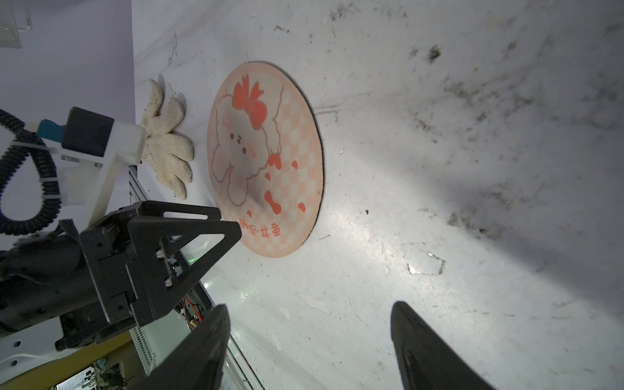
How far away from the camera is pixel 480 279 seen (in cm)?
11.8

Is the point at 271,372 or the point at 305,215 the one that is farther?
the point at 271,372

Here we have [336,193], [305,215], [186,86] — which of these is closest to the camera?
[336,193]

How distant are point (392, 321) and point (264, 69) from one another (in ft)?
0.652

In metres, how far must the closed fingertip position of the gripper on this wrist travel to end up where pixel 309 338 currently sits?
0.142

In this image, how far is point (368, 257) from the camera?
159 millimetres

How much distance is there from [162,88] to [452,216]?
1.347ft

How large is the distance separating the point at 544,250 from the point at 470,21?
0.106m

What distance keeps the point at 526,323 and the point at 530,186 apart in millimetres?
65

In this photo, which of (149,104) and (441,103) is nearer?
(441,103)

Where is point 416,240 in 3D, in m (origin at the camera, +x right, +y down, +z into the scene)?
(0.068, 0.028, 0.136)

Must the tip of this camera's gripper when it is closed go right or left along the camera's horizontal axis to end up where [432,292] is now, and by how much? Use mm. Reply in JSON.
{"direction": "right", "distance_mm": 76}

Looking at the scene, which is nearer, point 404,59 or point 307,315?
point 404,59

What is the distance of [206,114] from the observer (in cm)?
27.0

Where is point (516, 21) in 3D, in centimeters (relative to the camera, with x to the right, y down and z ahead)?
(9.1, -6.9, 9.5)

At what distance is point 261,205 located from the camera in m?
0.228

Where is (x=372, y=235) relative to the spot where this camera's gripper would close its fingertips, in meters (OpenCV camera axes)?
(0.045, -0.022, 0.059)

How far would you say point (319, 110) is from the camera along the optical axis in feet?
0.544

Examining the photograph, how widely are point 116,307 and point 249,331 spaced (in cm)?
17.2

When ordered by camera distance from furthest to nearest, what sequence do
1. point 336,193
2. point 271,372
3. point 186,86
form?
point 186,86 > point 271,372 > point 336,193

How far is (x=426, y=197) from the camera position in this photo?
5.07 inches

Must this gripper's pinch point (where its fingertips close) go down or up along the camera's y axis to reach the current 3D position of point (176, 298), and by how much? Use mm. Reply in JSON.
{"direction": "down", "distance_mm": 21}

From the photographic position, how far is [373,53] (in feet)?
0.443

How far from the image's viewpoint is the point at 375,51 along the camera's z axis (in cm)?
13.4

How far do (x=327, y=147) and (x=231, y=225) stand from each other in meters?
0.103

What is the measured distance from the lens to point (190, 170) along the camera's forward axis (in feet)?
1.047

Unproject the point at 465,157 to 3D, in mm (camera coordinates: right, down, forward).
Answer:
(82, -17, 114)
